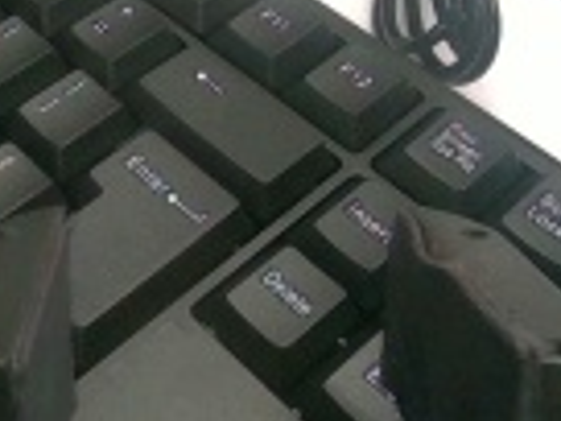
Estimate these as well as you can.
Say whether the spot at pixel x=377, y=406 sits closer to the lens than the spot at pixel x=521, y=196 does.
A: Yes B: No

A: Yes

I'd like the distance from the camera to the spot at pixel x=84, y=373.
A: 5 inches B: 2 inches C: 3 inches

A: 5 inches

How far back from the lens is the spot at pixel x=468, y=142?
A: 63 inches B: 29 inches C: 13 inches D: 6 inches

D: 6 inches

